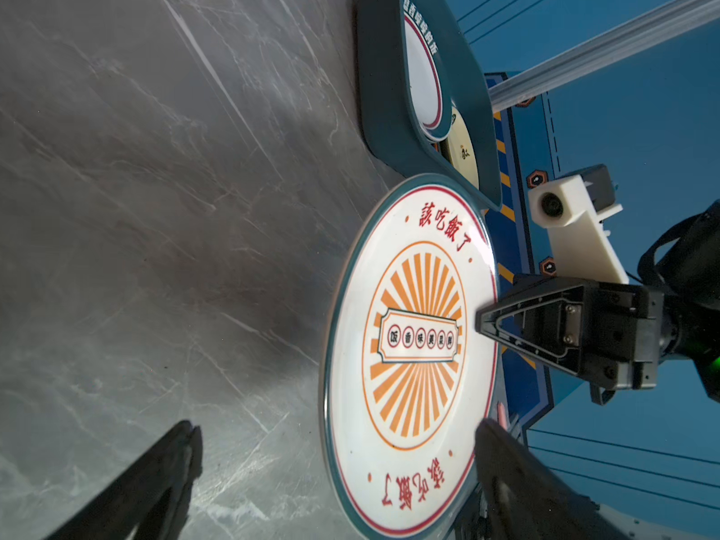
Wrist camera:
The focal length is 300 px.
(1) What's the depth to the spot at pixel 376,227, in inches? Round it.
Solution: ~5 inches
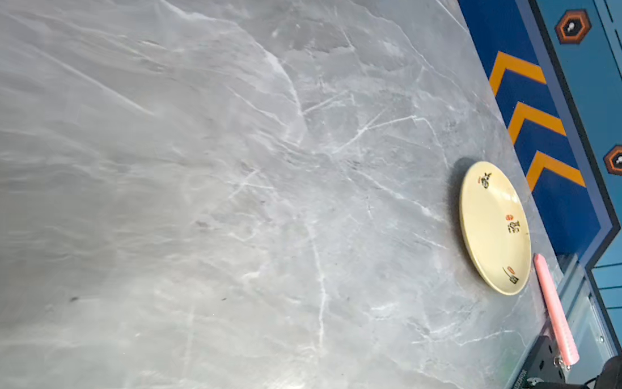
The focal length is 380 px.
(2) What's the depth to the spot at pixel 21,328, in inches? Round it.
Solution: ~7 inches
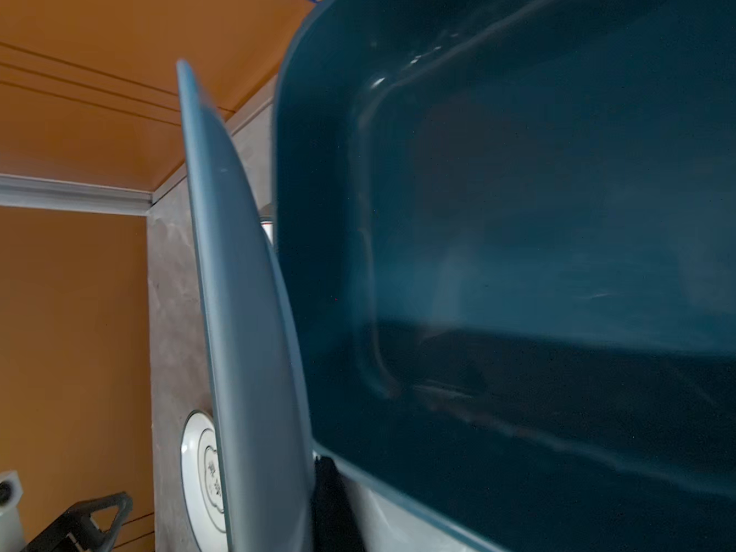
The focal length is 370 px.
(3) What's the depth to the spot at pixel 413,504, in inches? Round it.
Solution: ~7 inches
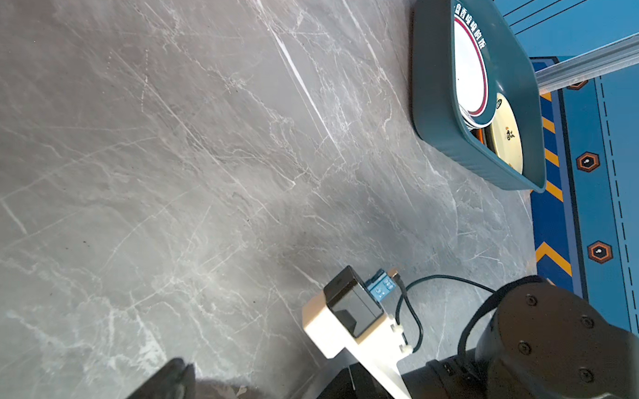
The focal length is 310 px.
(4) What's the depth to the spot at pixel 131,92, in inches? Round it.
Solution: ~8 inches
